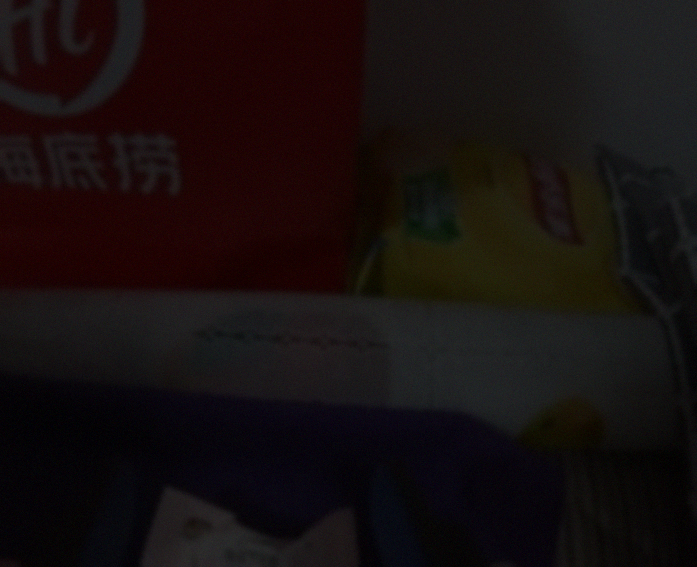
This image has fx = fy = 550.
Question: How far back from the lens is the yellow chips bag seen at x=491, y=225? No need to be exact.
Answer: 256 mm.

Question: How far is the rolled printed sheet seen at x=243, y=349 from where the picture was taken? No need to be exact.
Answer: 195 mm.

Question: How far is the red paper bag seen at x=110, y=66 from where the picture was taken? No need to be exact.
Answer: 166 mm.

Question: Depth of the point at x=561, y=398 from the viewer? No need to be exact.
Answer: 204 mm.

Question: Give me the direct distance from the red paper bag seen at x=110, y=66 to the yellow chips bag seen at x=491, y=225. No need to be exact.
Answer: 180 mm.

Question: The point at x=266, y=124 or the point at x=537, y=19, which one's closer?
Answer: The point at x=266, y=124.

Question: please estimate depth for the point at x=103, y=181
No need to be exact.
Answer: 202 mm.

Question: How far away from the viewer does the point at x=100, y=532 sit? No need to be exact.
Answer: 86 mm.

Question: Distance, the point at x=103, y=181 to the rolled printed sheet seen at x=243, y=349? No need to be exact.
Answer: 90 mm.

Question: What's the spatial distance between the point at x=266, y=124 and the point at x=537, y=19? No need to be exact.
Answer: 180 mm.

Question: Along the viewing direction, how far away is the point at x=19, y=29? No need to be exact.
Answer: 153 mm.

